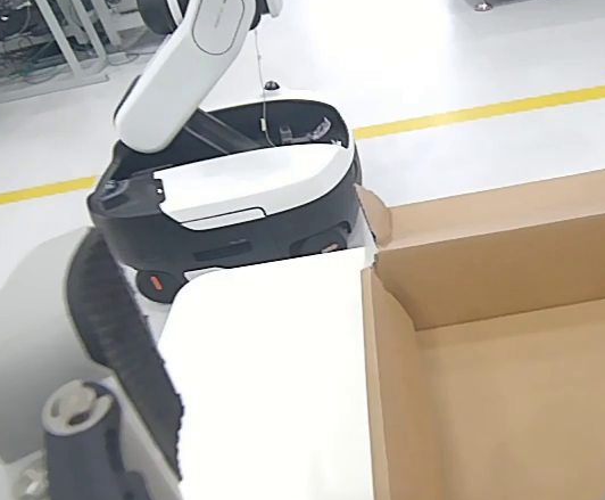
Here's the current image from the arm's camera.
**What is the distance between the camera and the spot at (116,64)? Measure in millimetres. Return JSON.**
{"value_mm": 3498}

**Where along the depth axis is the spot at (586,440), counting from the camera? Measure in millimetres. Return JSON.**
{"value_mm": 290}

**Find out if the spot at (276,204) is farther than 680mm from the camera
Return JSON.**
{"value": true}

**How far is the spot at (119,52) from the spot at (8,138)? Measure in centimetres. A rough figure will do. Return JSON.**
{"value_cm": 101}

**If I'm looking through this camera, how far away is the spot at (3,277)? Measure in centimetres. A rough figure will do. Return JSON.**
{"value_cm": 201}

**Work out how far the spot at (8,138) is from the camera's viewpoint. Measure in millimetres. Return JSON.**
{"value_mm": 2998}

